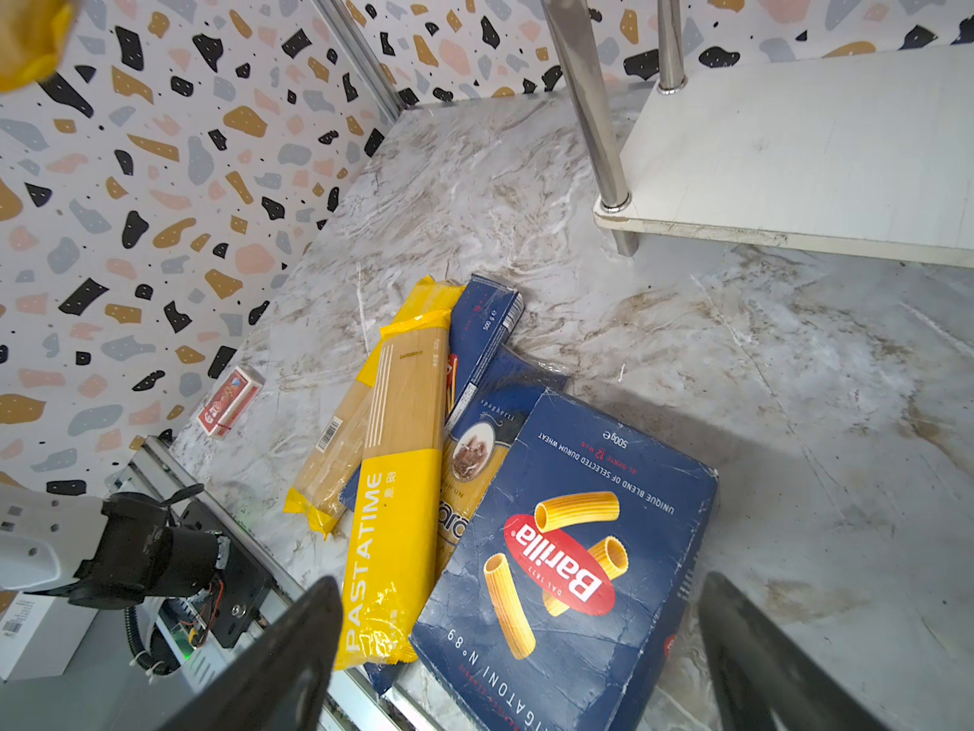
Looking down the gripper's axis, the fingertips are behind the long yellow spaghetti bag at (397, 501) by 21.1 cm.
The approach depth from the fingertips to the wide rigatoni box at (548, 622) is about 10.3 cm.
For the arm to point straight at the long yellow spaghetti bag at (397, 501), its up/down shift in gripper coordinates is 17.6 cm down.
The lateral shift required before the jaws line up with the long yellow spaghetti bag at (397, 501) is 11.1 cm left.
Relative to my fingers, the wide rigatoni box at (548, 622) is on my right.
